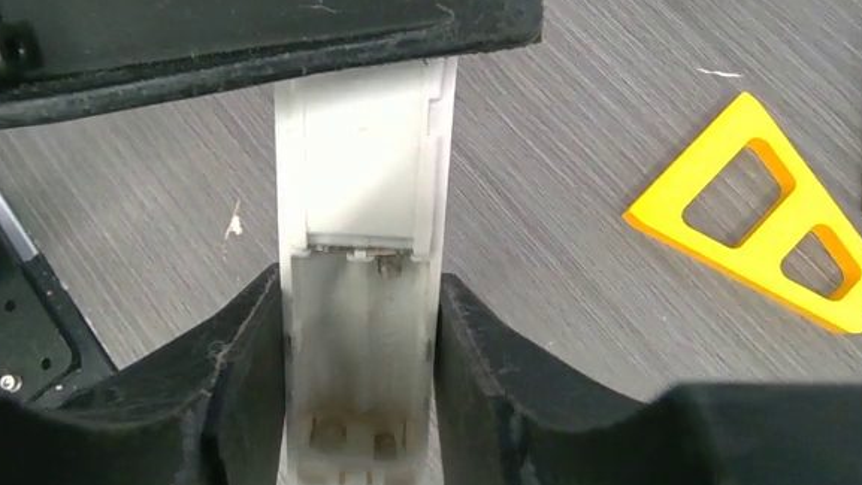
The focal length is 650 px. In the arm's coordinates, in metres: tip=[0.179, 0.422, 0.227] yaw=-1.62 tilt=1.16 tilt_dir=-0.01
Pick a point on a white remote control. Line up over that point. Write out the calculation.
White remote control: at (363, 163)
Going straight down, the gripper lands at: (361, 284)
Offset right in the image ≈ 0.005 m
Offset up in the image ≈ 0.013 m
Image right, in the arm's axes = (cos(yaw), sin(yaw)) = (cos(-1.62), sin(-1.62)) = (-0.049, -0.999)
Image up, in the arm's axes = (-sin(yaw), cos(yaw)) = (0.999, -0.049)
Move = offset right × image right + offset up × image up = 0.005 × (-0.049, -0.999) + 0.013 × (0.999, -0.049) = (0.013, -0.006) m
Target = tip + move = (0.179, 0.422) + (0.013, -0.006) = (0.192, 0.416) m
Distance to move = √(0.013² + (-0.006)²) = 0.014 m
Lined up to begin with (within 0.02 m)? 0.014 < 0.02, so yes
